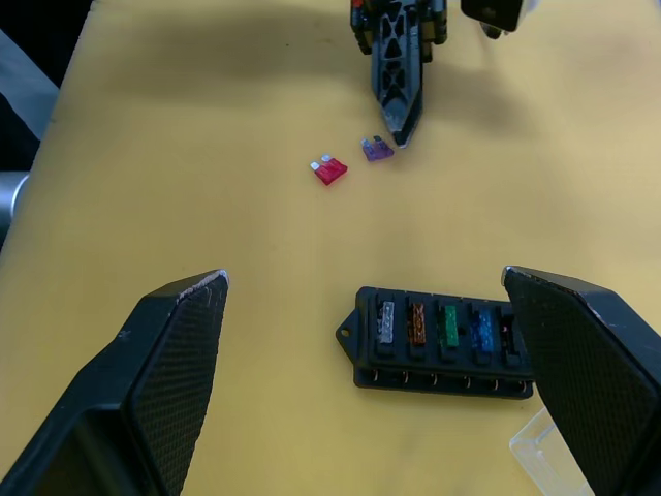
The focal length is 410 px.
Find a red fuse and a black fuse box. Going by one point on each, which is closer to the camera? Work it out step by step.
Red fuse: pixel (334, 167), depth ≈ 25.8 cm
Black fuse box: pixel (405, 340), depth ≈ 19.3 cm
Compare the depths: 19.3 < 25.8
Closer to the camera: black fuse box
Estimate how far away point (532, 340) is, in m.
0.09
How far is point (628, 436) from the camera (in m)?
0.06
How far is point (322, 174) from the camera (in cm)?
25.5
